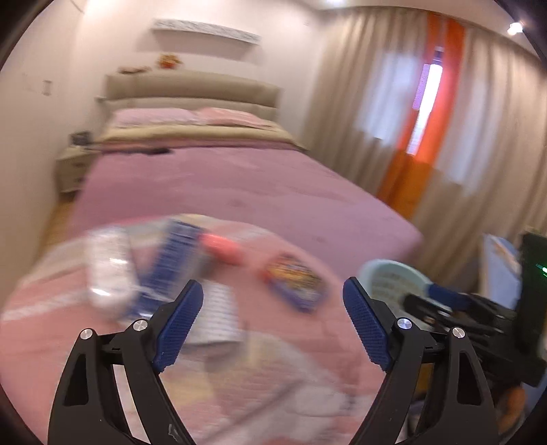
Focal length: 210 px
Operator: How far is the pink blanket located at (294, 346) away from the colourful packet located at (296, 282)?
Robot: About 85 mm apart.
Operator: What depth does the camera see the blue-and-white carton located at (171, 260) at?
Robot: 188 mm or so.
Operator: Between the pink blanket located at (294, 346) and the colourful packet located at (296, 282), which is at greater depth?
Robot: The colourful packet, I'd say.
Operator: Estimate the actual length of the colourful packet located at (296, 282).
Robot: Best guess, 89 mm.
